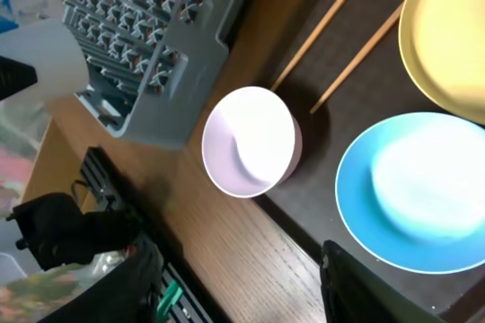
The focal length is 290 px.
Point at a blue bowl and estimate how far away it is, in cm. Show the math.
Position in the image: (415, 256)
Edge pixels: (430, 112), (430, 273)
Apparent span = 273 - 112 = 161 px
Real span ~ 11.8 cm
Depth = focal length * real span / apparent span = 290 * 11.8 / 161 = 21.3 cm
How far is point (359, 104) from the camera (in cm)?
28.9
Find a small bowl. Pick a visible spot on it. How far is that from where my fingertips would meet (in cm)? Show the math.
Where the fingertips would meet: at (233, 267), depth ~ 9.5 cm
Small bowl: at (251, 144), depth ~ 35.9 cm
Forward = object depth - fingertip depth = 35.9 - 9.5 = 26.4 cm
Right of the fingertips ~ 2.2 cm
Down from the fingertips ~ -5.4 cm
Distance = sqrt(forward**2 + right**2 + down**2) = sqrt(26.4**2 + 2.2**2 + (-5.4)**2) = 27.0 cm
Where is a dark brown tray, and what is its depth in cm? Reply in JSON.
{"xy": [377, 94], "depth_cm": 28.0}
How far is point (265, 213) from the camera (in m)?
0.346
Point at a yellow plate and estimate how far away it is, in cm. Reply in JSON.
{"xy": [462, 35], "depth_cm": 24.2}
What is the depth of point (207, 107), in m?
0.418
